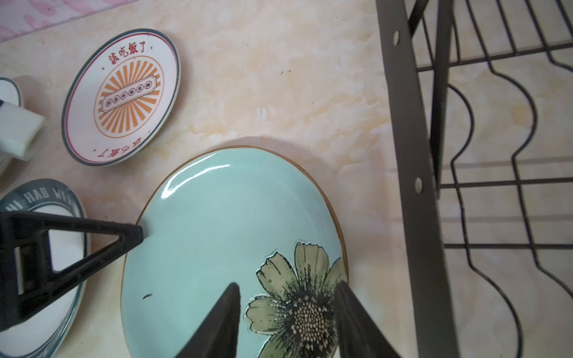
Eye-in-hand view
<question>The starry orange-rimmed plate near (122, 93) and the pale blue flowered plate near (237, 219): which one is farther from the gripper's fingertips?</question>
<answer>the starry orange-rimmed plate</answer>
<question>To place the starry orange-rimmed plate near (122, 93) at the dish rack near (428, 239), would a person move it down or up in the picture?</question>
<answer>down</answer>
<question>Right or left? Which way must the dish rack near (428, 239) be moved for it to appear horizontally centred in the photo?</question>
<answer>left</answer>
